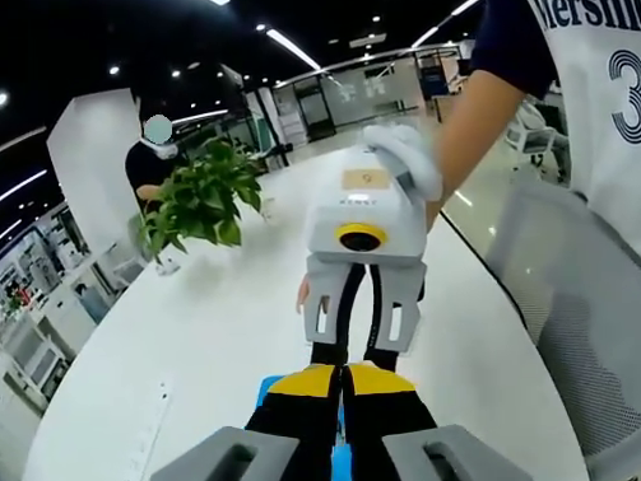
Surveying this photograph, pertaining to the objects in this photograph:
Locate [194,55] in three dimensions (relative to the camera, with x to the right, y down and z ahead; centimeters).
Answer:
(-188.9, -269.2, 291.8)

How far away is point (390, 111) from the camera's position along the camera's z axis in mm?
5248

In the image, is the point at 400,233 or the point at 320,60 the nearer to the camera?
the point at 400,233

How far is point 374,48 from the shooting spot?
4657mm

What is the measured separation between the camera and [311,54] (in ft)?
14.698

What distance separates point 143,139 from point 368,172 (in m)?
1.648

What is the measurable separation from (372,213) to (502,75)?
24.4cm

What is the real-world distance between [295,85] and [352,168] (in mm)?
6006

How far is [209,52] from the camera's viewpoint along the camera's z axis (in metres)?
3.071

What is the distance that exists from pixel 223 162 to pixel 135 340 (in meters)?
0.536

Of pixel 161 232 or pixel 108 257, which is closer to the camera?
pixel 161 232

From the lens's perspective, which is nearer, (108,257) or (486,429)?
(486,429)

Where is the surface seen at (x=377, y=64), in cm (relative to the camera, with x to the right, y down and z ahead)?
(117.1, -382.5, 481.5)

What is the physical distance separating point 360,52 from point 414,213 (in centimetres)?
614.7

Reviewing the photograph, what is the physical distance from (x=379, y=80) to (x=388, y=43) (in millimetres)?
937

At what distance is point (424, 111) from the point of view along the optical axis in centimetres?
512.5

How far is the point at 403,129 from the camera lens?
15.0 centimetres

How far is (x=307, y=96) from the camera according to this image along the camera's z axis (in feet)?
17.096

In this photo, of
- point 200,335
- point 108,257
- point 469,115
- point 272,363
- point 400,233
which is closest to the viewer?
point 400,233

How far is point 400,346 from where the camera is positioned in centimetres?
16.0

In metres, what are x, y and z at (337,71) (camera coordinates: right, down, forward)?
(0.299, -3.618, 4.946)

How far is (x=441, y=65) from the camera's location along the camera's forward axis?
15.226 ft

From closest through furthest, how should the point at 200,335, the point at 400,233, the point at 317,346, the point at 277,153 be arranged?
the point at 400,233 < the point at 317,346 < the point at 200,335 < the point at 277,153
